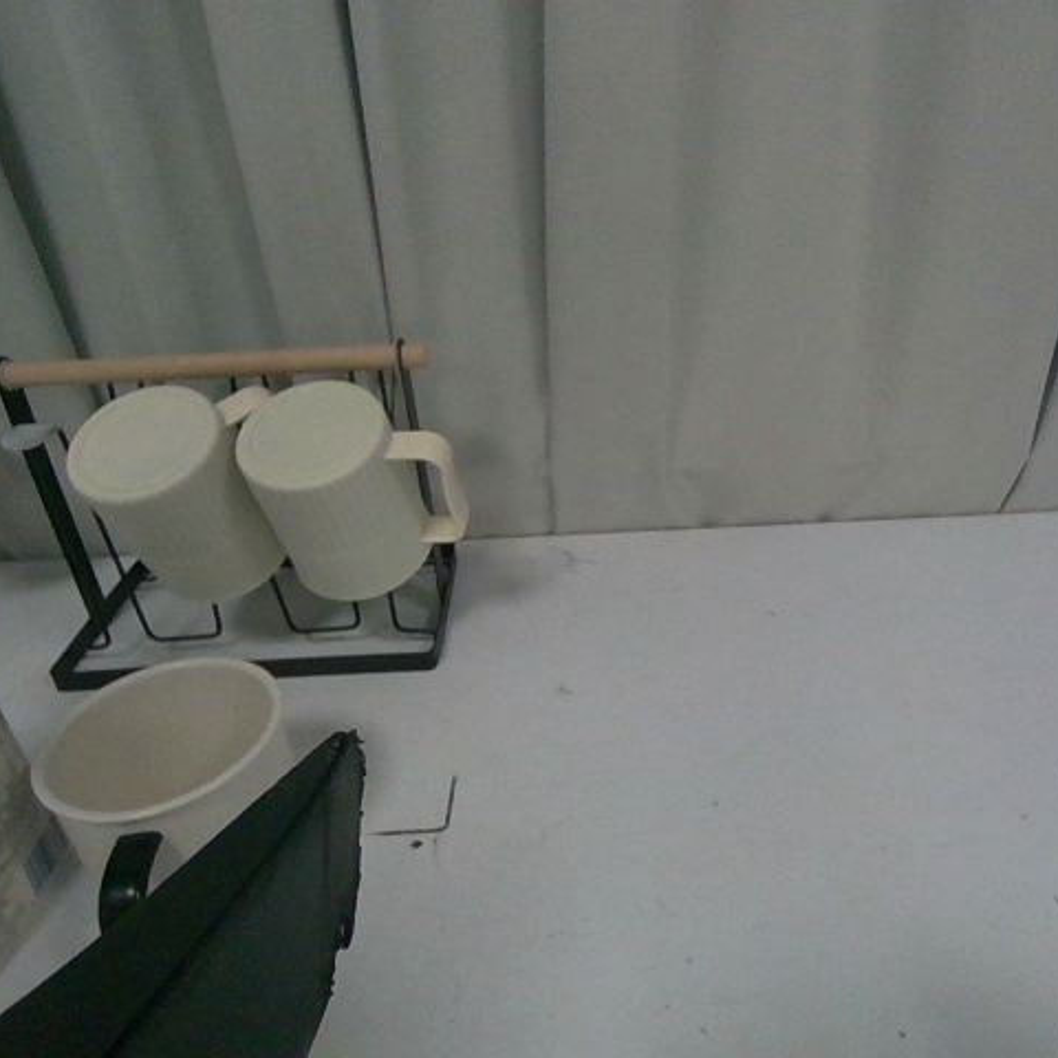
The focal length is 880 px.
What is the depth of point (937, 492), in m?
0.655
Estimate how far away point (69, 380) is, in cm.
48.1
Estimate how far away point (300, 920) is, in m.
0.083
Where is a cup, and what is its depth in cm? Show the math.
Position in the image: (327, 463)
Edge pixels: (304, 384), (409, 575)
Size in pixels = sqrt((409 - 304)^2 + (575 - 384)^2) = 218 px
Actual size ≈ 11.6 cm
Distance = focal length * actual size / size in pixels = 880 * 11.6 / 218 = 46.8 cm
